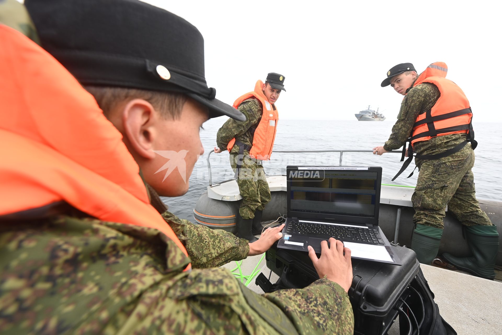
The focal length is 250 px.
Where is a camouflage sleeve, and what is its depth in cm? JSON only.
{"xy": [207, 243], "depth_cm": 82.6}
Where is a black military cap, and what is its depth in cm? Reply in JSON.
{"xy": [396, 72], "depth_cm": 173.0}
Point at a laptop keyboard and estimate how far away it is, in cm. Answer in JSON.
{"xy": [335, 231], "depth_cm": 100.8}
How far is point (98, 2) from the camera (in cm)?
49.2
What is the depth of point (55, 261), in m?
0.389
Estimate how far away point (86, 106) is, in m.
0.430
